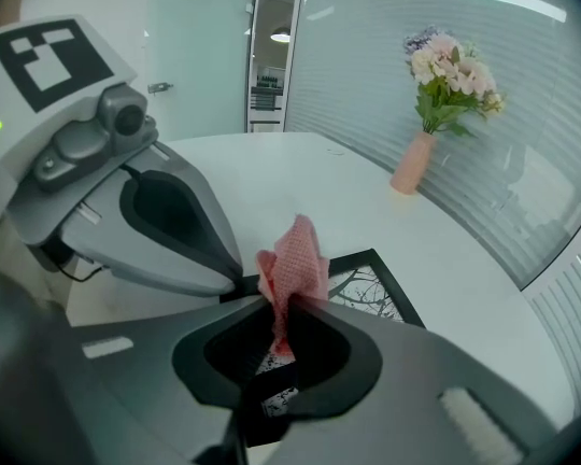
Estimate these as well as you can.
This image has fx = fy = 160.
1. Where along the depth axis is the surface at (350, 163), counting from the camera? (Unit: metres)
0.366m
2. Determine whether the surface at (307, 92) or the surface at (326, 219) is closer to the camera.
the surface at (326, 219)
3. Compute the norm of the vector from the surface at (248, 299) to the surface at (350, 163). (Unit: metres)
0.383m
4. By how much does the camera's distance to the surface at (381, 224) exceed its distance to the surface at (248, 299)? (Unit: metres)
0.118m
